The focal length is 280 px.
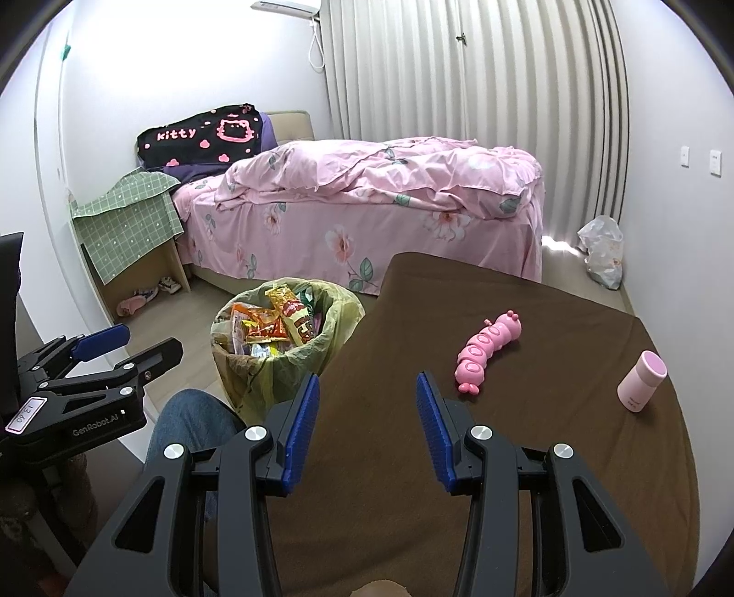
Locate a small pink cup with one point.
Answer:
(642,376)

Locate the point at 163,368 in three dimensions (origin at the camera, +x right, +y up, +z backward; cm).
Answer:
(-12.3, -3.6, -13.6)

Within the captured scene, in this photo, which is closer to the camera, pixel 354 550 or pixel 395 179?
pixel 354 550

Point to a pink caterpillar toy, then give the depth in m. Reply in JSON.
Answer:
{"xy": [475, 354], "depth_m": 0.290}

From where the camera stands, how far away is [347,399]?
0.881 feet

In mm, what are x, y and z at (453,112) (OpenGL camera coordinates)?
(701, 1605, -1853)

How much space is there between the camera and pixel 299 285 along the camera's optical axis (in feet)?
1.661

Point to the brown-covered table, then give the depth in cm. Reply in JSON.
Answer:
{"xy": [566, 390], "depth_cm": 27.0}

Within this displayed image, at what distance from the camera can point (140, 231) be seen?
1156 mm

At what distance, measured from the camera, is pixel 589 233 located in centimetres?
137.3

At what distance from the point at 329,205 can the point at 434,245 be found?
1.038 ft

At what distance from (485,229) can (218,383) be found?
40.37 inches

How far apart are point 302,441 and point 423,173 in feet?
2.036

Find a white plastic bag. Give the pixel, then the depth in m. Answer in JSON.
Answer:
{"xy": [605, 253], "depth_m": 1.279}

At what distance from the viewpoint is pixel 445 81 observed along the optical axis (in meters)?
1.712

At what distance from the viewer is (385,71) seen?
1.891 metres

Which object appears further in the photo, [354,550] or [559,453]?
[354,550]

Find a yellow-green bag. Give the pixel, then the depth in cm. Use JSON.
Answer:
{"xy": [339, 312], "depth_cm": 41.6}

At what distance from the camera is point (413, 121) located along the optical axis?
2.071 m

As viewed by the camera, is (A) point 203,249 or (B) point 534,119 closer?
(A) point 203,249

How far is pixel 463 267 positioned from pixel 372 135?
7.885 feet

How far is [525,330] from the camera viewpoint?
361 mm
